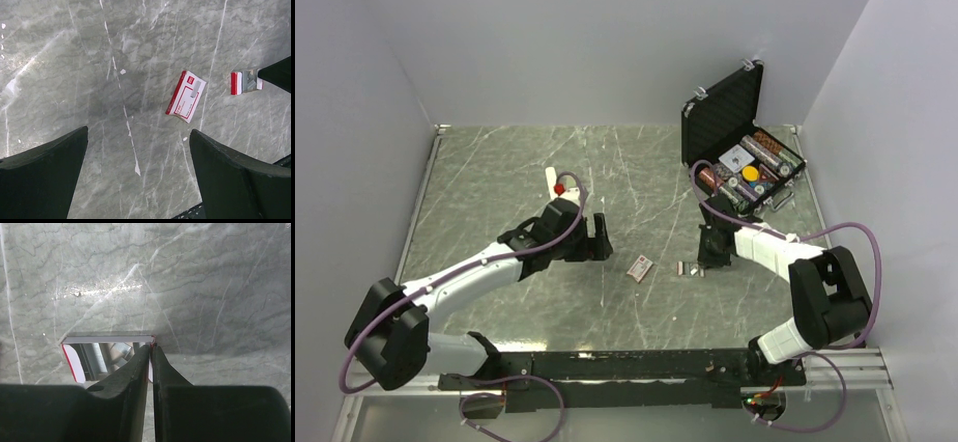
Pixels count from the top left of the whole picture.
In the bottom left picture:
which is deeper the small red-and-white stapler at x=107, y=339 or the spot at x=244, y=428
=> the small red-and-white stapler at x=107, y=339
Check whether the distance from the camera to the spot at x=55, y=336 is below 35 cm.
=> yep
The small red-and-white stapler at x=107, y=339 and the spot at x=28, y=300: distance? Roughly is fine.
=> roughly 6 cm
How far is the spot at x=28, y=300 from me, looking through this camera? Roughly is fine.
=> roughly 15 cm
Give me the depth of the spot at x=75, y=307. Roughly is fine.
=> roughly 15 cm
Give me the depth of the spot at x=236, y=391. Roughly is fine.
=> roughly 3 cm
